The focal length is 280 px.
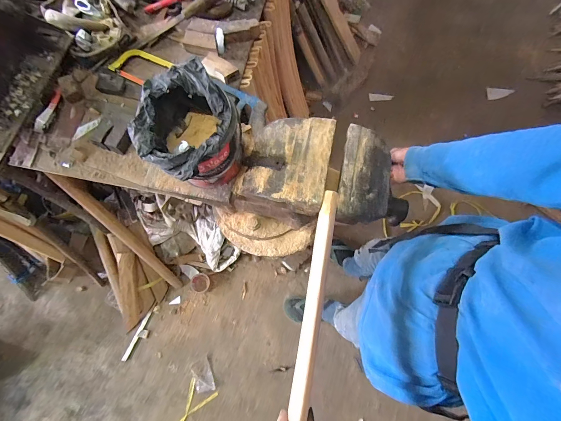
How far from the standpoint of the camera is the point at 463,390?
0.302 metres

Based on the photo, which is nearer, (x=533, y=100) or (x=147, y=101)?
(x=147, y=101)

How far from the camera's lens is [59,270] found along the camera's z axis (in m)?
1.089

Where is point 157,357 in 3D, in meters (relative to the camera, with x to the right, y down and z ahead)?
(-0.524, 0.625, 1.183)

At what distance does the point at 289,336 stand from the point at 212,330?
1.112 ft

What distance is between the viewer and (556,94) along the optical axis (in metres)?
1.689

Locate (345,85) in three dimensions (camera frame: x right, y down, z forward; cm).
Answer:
(36.0, -68.7, 153.9)

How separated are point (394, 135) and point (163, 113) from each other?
1.582 meters

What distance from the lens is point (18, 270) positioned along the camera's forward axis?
48.05 inches

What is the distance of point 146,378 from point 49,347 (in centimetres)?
48.4

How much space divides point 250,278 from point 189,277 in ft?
0.899

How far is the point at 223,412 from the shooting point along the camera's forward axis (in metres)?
1.142

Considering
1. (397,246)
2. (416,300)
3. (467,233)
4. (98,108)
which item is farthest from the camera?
(98,108)

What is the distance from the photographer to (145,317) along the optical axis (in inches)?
49.54

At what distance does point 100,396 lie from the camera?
114.9cm

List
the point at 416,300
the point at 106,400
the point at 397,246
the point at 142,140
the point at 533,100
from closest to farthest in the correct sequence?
the point at 142,140, the point at 416,300, the point at 397,246, the point at 106,400, the point at 533,100

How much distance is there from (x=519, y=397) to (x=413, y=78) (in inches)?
70.18

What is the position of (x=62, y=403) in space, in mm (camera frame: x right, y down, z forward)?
(-917, 812, 1174)

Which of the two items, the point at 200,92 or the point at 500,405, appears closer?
the point at 500,405

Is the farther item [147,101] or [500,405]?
[147,101]

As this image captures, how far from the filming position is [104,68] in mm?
710

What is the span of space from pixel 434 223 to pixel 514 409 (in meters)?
1.222

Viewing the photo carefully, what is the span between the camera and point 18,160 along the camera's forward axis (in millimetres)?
660
